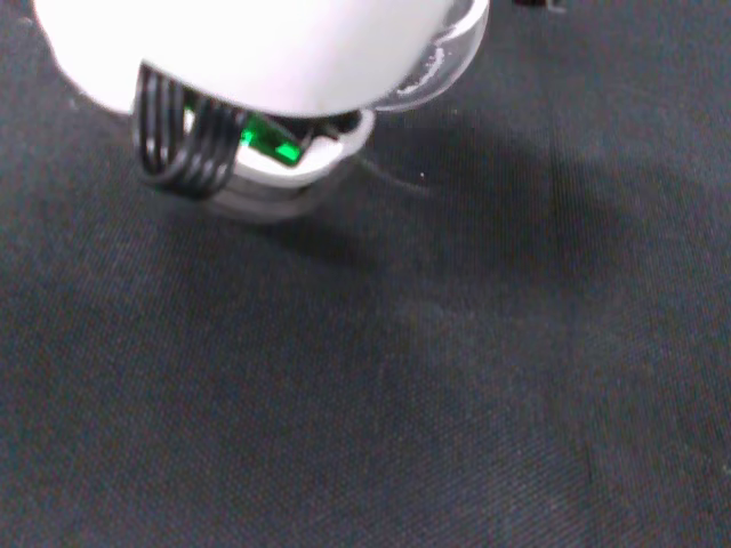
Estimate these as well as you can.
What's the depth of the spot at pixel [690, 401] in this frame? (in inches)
approx. 4.5in
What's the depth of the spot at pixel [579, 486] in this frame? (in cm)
approx. 10.3cm
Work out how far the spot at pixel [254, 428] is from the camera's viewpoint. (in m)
approx. 0.101m
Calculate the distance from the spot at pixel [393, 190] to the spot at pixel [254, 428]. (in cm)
approx. 5.5cm
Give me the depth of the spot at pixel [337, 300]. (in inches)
approx. 4.6in
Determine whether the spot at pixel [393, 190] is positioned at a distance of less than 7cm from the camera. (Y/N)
N
